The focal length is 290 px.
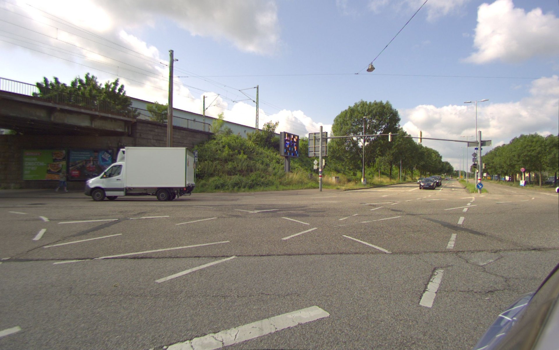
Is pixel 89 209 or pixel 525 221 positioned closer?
pixel 525 221

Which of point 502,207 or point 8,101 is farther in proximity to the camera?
point 8,101

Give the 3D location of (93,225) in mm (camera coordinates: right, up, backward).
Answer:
(-5000, -1400, -7908)

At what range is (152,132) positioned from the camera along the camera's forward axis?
28.1m

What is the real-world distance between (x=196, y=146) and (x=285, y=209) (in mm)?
21892

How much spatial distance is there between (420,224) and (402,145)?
6058 centimetres

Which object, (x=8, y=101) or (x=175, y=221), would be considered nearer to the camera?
(x=175, y=221)

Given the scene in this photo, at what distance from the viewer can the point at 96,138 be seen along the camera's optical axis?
25.3 metres

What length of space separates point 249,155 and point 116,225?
2631 cm

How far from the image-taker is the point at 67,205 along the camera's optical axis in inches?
546

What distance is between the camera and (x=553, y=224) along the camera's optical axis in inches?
297

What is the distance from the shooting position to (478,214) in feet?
30.8

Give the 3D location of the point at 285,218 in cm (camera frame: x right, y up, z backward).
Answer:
(29, -137, -883)

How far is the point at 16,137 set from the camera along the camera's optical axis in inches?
981

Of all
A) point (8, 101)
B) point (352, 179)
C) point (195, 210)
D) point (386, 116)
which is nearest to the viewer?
point (195, 210)

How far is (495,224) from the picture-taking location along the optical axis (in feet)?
24.9

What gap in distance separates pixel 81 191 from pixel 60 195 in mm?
4907

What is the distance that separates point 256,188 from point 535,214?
68.2 feet

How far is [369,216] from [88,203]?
46.1 feet

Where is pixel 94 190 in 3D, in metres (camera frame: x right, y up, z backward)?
(-10.41, -1.03, -16.63)

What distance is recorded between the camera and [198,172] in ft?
90.2

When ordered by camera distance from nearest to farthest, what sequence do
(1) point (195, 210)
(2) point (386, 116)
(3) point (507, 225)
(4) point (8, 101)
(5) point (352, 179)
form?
(3) point (507, 225) → (1) point (195, 210) → (4) point (8, 101) → (2) point (386, 116) → (5) point (352, 179)

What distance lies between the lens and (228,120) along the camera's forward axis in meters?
76.5
